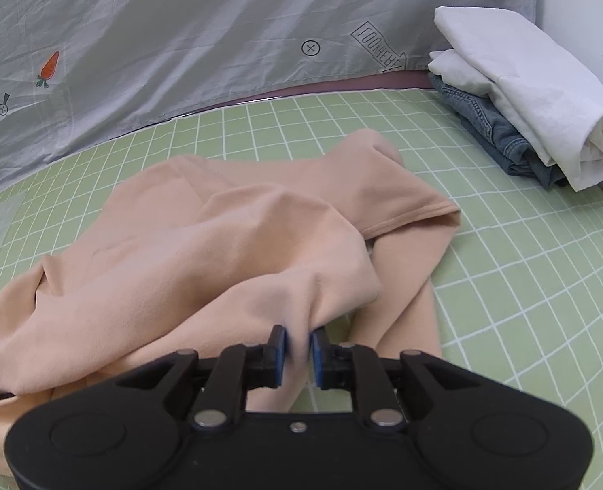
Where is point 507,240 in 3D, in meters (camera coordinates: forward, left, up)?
(0.251, -0.206, 0.007)

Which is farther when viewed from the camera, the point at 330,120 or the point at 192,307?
the point at 330,120

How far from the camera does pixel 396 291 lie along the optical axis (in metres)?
0.20

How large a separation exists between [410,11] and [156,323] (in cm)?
54.5

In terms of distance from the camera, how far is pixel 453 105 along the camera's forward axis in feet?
1.20

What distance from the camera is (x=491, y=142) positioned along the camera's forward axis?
32.0 centimetres

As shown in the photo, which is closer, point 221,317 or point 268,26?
point 221,317

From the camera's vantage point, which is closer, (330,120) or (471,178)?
(471,178)

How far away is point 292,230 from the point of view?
179mm

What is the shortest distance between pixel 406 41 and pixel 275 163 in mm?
363

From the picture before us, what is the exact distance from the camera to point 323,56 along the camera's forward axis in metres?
0.41

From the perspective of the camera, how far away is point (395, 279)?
20.9 centimetres

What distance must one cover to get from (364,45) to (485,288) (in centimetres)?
41.1

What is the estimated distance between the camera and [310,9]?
1.161 ft

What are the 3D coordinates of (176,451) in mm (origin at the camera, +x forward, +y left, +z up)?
(41, 23, -37)

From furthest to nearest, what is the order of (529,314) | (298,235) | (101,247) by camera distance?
(101,247)
(529,314)
(298,235)

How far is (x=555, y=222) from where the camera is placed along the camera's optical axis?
26.5 cm

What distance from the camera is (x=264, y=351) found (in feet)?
0.31

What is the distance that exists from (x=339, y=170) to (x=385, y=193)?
0.05 m

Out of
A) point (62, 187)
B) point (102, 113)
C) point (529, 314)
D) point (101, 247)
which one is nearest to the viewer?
point (529, 314)

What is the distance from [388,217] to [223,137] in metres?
0.26

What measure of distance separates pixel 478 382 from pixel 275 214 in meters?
0.14

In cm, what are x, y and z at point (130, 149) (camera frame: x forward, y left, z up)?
(38.5, 25.7, 14.5)
